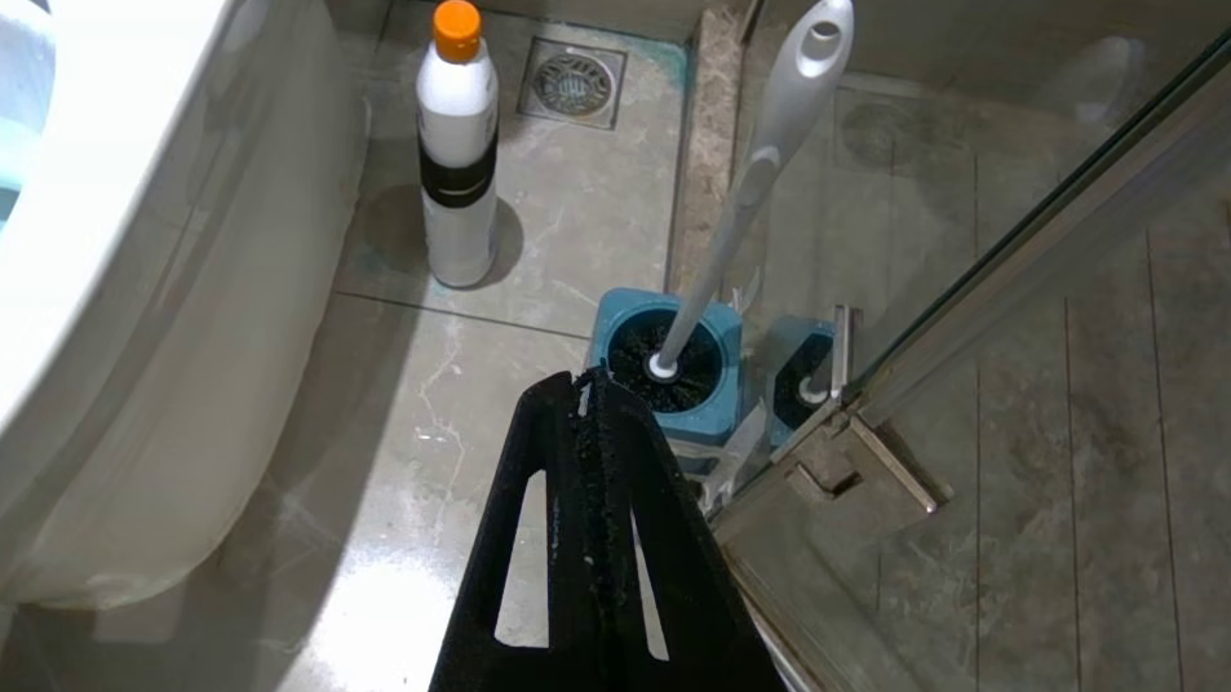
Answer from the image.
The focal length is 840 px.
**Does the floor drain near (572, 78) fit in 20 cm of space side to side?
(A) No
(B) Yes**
B

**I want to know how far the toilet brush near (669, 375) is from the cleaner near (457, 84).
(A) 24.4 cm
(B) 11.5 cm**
A

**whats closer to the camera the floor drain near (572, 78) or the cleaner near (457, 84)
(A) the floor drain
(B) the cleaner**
B

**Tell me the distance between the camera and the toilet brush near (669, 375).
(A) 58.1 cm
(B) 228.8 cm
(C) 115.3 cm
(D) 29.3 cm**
A

